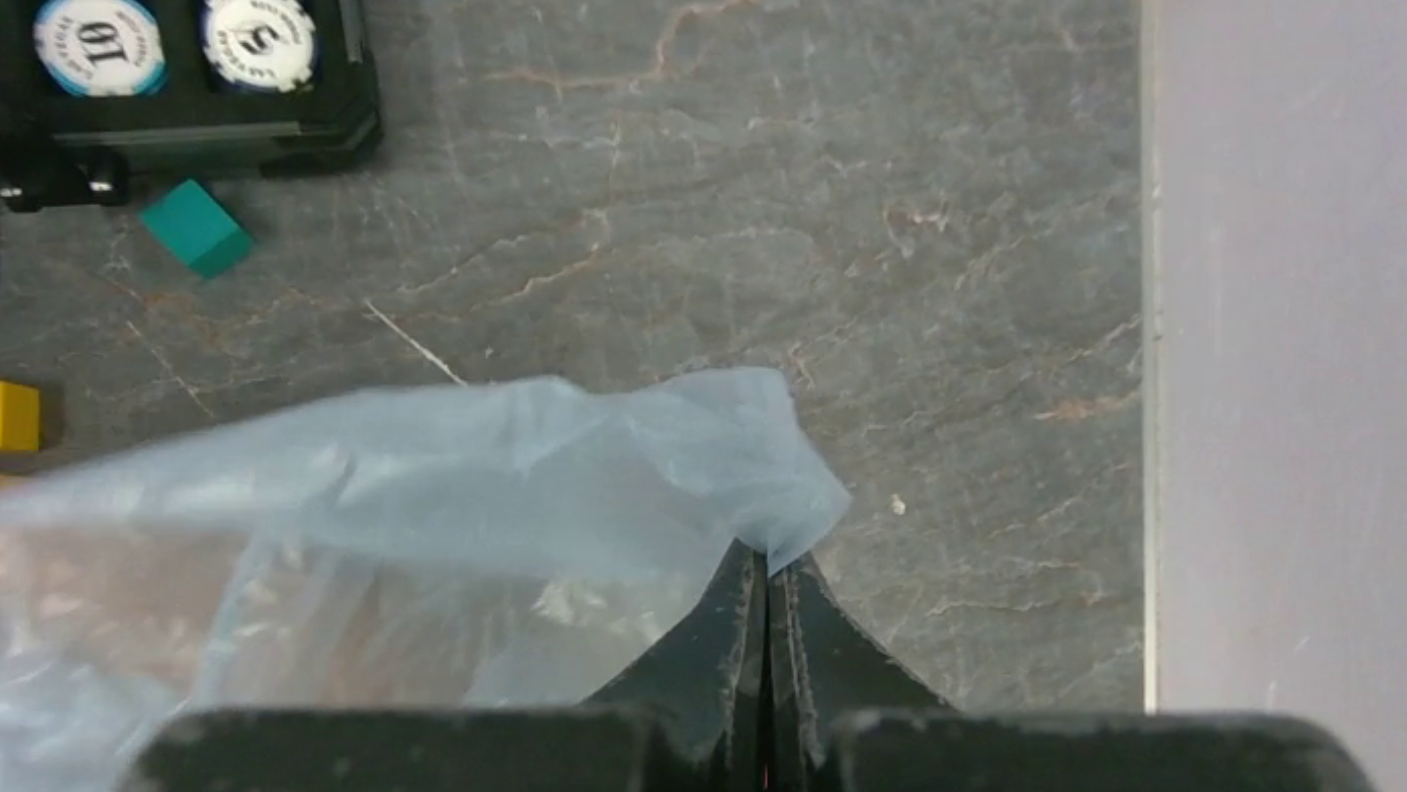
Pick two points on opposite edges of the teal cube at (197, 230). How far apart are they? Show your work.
Physical size ≈ 2.6 cm
Opposite edges: (174, 255), (221, 207)
Apparent size = √((221 − 174)² + (255 − 207)²) = 67 px
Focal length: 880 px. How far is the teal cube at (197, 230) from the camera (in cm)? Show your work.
Distance from the camera = focal length × physical size / apparent size = 880 × 2.6 / 67 = 34.1 cm
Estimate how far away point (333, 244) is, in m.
0.374
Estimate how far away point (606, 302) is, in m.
0.406
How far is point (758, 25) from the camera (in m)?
0.434
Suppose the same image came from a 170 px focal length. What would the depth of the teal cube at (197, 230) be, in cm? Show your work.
Distance from the camera = focal length × physical size / apparent size = 170 × 2.6 / 67 = 6.6 cm
